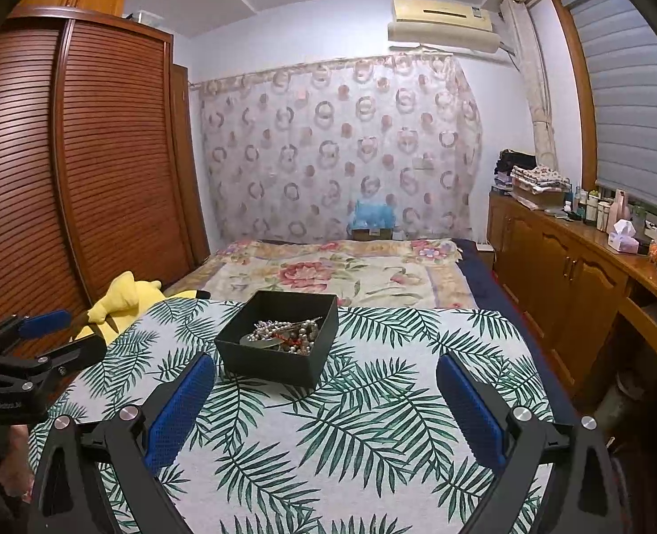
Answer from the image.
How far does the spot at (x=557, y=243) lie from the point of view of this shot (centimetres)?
around 105.4 centimetres
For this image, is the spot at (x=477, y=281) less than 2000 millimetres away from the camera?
yep
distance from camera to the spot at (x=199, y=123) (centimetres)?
around 205.0 centimetres
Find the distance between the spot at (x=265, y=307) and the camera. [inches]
around 16.5 inches
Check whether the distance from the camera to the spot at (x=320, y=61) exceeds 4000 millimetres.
nope
